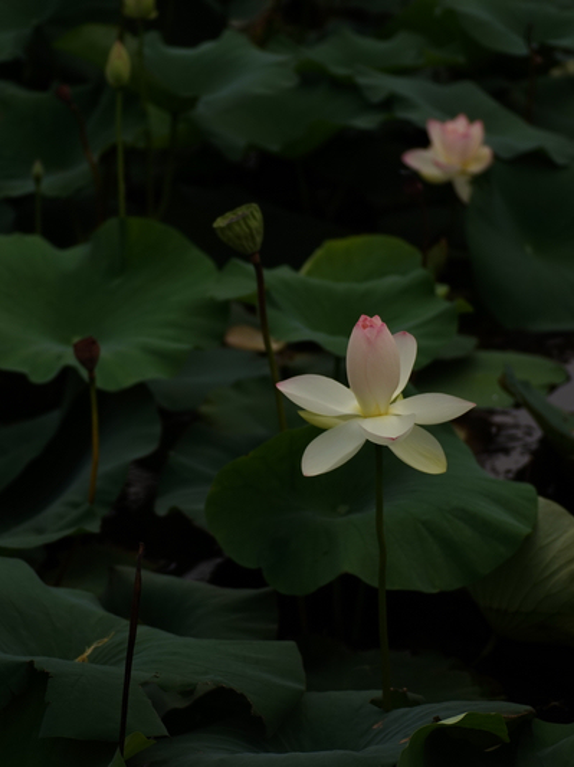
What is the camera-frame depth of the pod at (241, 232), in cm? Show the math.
Edges: (247, 203), (247, 255)
Actual span across the line of sight ≈ 6.7 cm
Span in the image = 255 − 203 = 52 px
Focal length ≈ 2870 px
Distance from the camera = focal length × actual span ÷ span in the image = 2870 × 6.7 ÷ 52 = 369.8 cm
